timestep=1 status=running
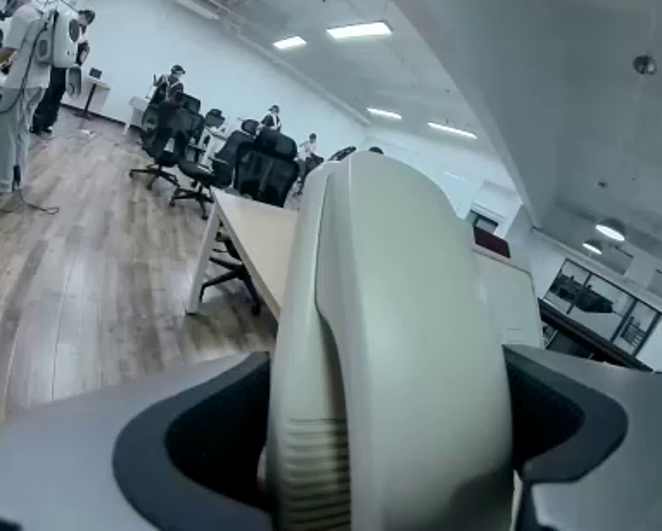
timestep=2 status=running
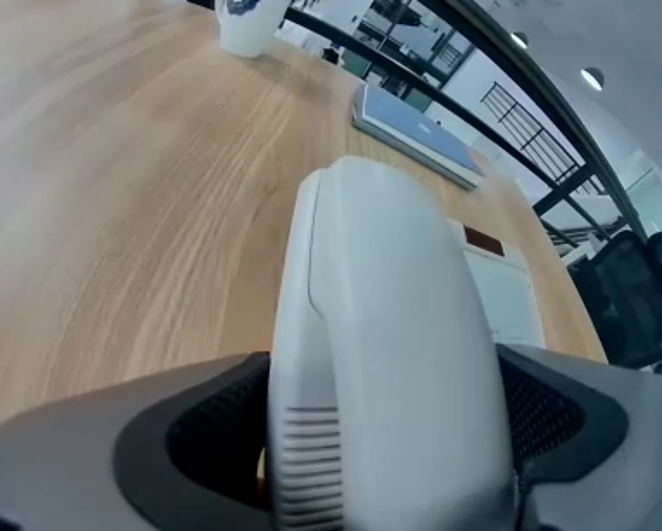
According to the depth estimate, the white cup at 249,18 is 22.2 centimeters from the camera.
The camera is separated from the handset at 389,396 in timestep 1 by 5.8 centimeters.
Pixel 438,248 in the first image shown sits 8.1 centimeters from the camera.
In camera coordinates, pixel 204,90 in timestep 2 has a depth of 21.1 centimeters.
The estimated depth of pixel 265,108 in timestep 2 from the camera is 23.7 centimeters.
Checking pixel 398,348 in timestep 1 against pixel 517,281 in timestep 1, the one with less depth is pixel 398,348 in timestep 1.
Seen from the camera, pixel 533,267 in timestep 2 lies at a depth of 32.9 centimeters.
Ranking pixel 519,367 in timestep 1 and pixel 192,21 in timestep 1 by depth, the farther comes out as pixel 192,21 in timestep 1.
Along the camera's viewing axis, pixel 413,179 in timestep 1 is 9.1 centimeters out.
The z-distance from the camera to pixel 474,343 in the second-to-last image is 6.9 centimeters.
